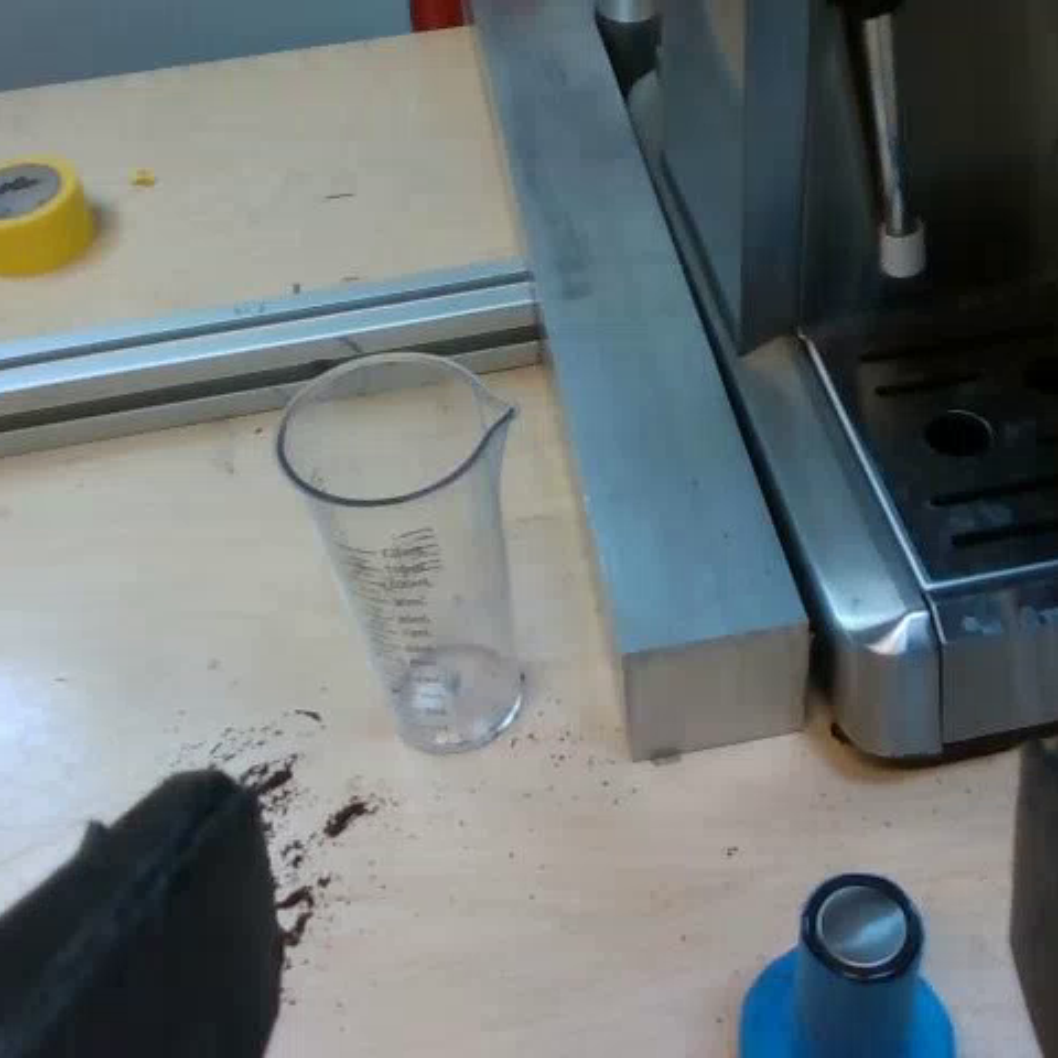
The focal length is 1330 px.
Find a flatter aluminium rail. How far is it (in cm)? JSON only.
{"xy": [212, 353], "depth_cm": 48.2}
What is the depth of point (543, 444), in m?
0.477
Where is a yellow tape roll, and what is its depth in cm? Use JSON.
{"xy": [23, 214], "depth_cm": 55.3}
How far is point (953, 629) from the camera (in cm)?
34.2
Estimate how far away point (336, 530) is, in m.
0.320
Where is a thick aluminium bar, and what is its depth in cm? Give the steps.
Location: (653, 419)
Edge pixels: (553, 383), (710, 349)
Apparent size = sqrt((710 - 553)^2 + (383 - 349)^2) = 161 px
Physical size: about 5.1 cm
Distance = focal length * physical size / apparent size = 1330 * 5.1 / 161 = 42.1 cm
